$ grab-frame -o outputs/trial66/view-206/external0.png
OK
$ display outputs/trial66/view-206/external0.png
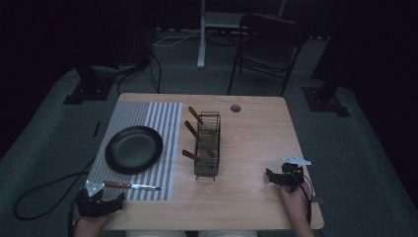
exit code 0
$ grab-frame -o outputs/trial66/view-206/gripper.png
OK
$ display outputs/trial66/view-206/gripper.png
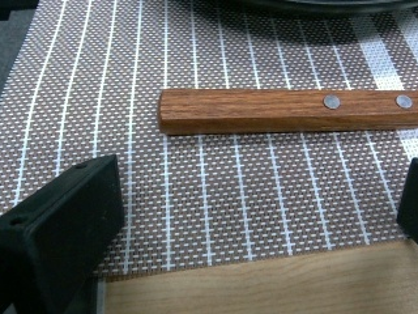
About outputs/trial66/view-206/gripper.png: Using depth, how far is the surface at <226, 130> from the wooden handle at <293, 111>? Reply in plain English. It comes to 25 mm.
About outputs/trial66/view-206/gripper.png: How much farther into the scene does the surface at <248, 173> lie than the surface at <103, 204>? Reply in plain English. Looks like 24 mm.
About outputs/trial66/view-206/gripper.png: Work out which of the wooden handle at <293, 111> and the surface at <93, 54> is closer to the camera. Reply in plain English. The wooden handle at <293, 111> is the nearer one.
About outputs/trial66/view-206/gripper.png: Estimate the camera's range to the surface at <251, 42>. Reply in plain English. Roughly 129 mm from the viewpoint.
